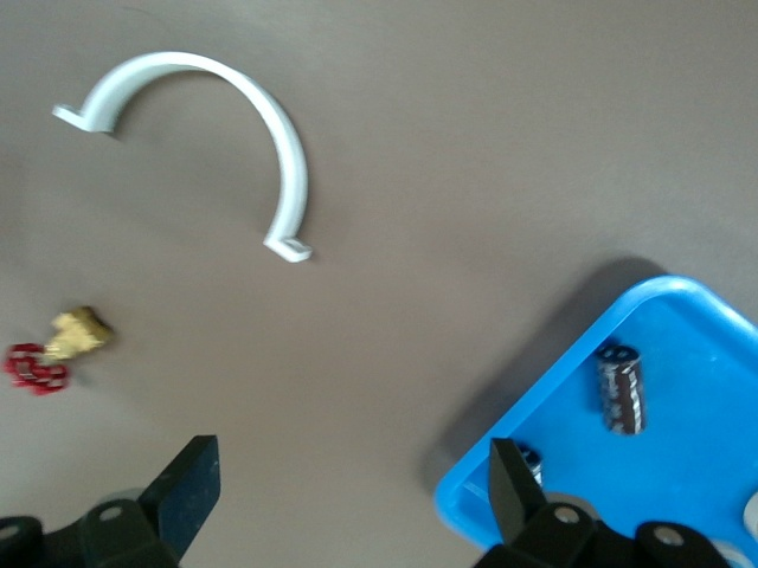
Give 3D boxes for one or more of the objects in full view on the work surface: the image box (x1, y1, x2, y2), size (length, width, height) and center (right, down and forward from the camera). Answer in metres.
- white curved plastic handle: [53, 52, 311, 263]; [0.198, 0.092, 0.027]; [-0.117, -0.105, 0.323] m
- gold metallic object: [44, 306, 115, 361]; [0.045, 0.036, 0.027]; [-0.255, 0.041, 0.384] m

